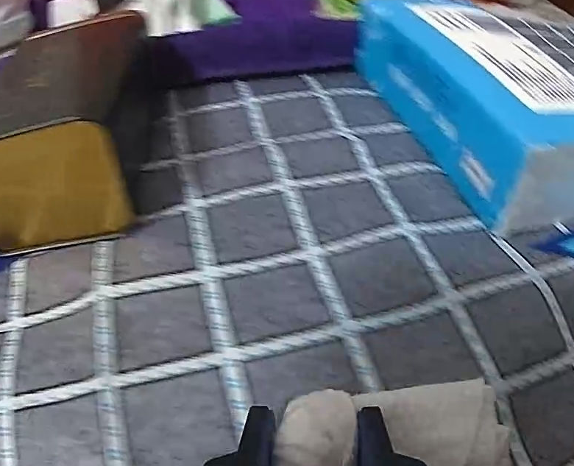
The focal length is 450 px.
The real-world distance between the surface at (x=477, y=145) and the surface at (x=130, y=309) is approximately 15.9 cm.
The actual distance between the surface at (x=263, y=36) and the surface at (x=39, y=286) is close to 19.0 cm.
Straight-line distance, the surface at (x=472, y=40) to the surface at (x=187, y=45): 16.2 cm.
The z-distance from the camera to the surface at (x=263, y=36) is 26.2 cm.
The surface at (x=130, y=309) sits 16.3 cm from the camera.
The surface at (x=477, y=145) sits 18.3 cm from the camera.
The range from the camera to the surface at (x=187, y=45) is 25.5 cm.
